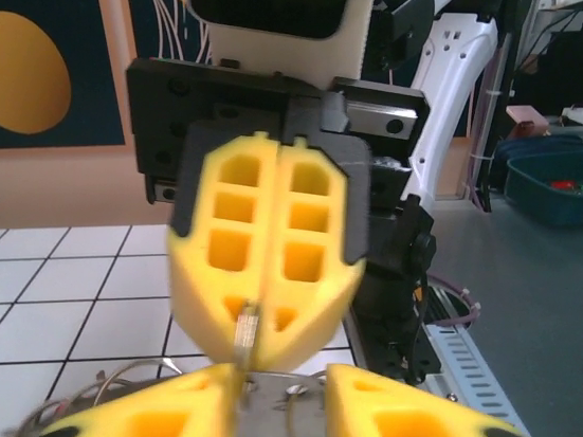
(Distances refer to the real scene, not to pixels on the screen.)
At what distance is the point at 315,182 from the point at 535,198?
2.257 ft

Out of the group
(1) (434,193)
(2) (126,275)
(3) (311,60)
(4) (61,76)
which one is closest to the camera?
(3) (311,60)

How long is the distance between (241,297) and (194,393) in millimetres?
27

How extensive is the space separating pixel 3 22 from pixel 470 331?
760 mm

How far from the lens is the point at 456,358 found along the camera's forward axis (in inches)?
17.11

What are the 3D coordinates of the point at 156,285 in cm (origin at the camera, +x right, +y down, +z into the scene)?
(-17.6, 8.7, 53.4)

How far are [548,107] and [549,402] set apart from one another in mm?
1056

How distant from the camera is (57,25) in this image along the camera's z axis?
610 millimetres

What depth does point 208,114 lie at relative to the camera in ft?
0.449

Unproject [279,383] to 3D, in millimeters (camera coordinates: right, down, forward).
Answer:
(-3, 36, 91)

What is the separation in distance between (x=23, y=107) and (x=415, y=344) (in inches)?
26.62

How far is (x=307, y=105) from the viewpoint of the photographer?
0.425ft

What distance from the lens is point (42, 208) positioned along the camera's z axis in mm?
726

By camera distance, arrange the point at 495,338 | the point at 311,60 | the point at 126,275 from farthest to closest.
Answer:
the point at 126,275
the point at 495,338
the point at 311,60

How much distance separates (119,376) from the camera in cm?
39.9

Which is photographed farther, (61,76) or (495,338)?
(61,76)

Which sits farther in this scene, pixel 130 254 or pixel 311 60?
pixel 130 254

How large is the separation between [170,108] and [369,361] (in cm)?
35.7

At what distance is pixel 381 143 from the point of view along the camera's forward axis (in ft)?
0.504

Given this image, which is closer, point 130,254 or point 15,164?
point 130,254

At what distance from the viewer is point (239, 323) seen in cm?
9.4

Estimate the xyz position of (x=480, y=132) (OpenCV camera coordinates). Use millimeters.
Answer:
(317, -143, 715)

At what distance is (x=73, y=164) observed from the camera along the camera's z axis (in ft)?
2.299
